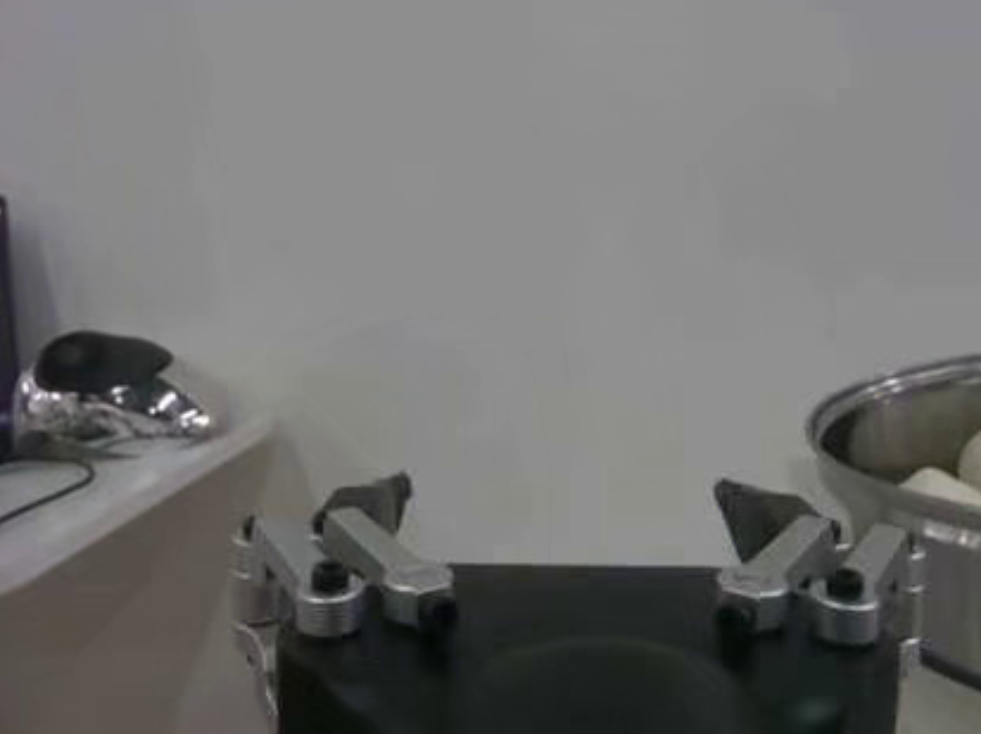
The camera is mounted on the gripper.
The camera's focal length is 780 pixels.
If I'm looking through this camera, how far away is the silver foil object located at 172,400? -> 698 millimeters.
